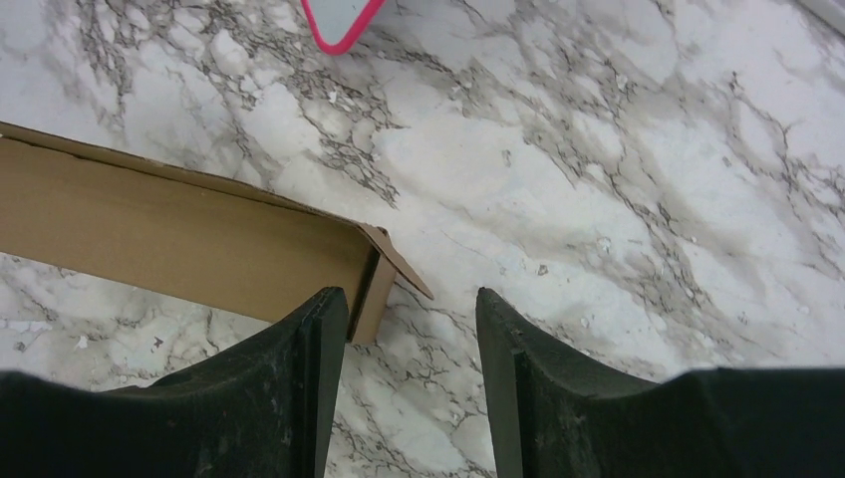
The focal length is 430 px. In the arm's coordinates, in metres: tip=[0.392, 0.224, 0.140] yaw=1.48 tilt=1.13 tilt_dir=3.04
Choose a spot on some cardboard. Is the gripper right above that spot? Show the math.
Cardboard: at (156, 226)
Spot straight below the gripper: (412, 323)
Offset right in the image ≈ -0.109 m
Offset up in the image ≈ 0.034 m
Image right, in the arm's axes = (cos(yaw), sin(yaw)) = (cos(1.48), sin(1.48)) = (0.091, 0.996)
Image up, in the arm's axes = (-sin(yaw), cos(yaw)) = (-0.996, 0.091)
Move = offset right × image right + offset up × image up = -0.109 × (0.091, 0.996) + 0.034 × (-0.996, 0.091) = (-0.044, -0.105) m
Goal = tip + move = (0.392, 0.224) + (-0.044, -0.105) = (0.348, 0.119) m
Distance to move = √((-0.044)² + (-0.105)²) = 0.114 m
Lined up (within 0.02 m)? 0.114 ≥ 0.02, so no
